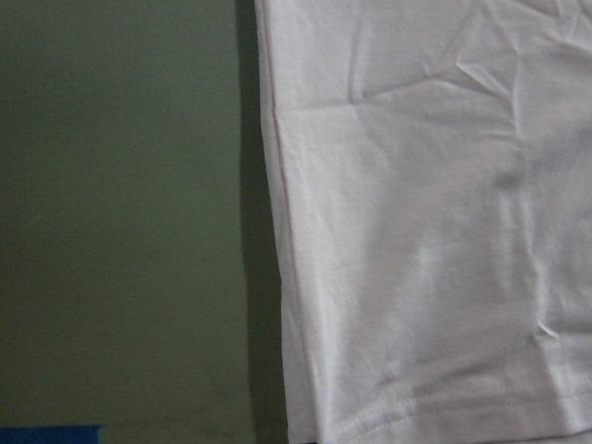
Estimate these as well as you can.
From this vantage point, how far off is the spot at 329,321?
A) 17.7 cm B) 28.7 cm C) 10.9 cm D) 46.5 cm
A

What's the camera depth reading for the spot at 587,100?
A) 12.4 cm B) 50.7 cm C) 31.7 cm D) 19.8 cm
D

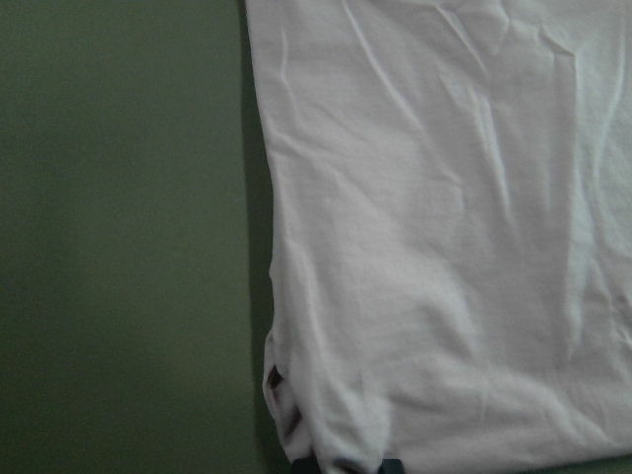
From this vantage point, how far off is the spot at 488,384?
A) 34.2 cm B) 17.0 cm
B

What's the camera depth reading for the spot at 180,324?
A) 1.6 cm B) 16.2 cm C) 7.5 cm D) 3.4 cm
B

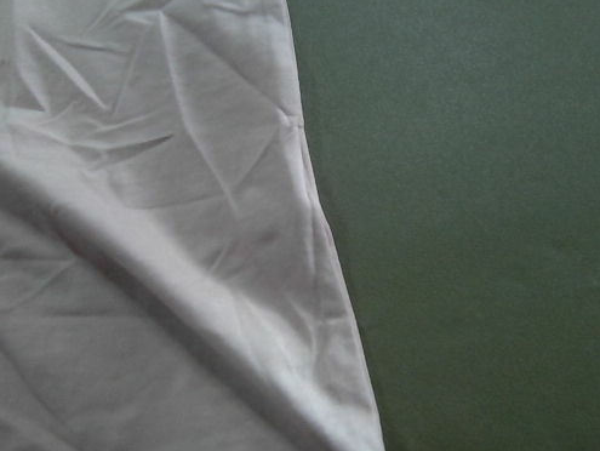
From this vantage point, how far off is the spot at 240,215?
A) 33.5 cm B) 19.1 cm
B

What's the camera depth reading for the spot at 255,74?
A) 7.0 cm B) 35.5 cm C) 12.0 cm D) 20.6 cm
D

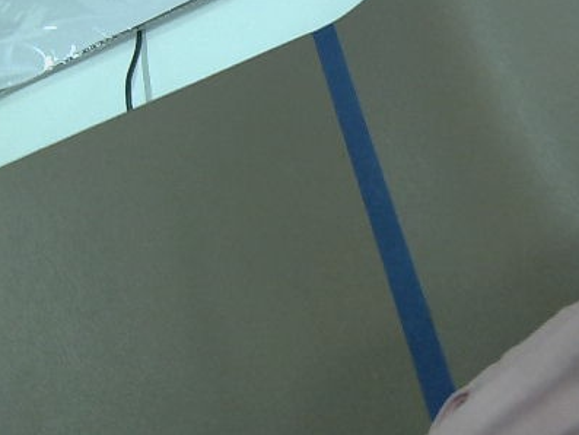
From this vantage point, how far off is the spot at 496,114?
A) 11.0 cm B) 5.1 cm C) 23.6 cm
C

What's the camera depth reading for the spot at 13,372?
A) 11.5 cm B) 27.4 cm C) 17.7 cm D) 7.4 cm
B

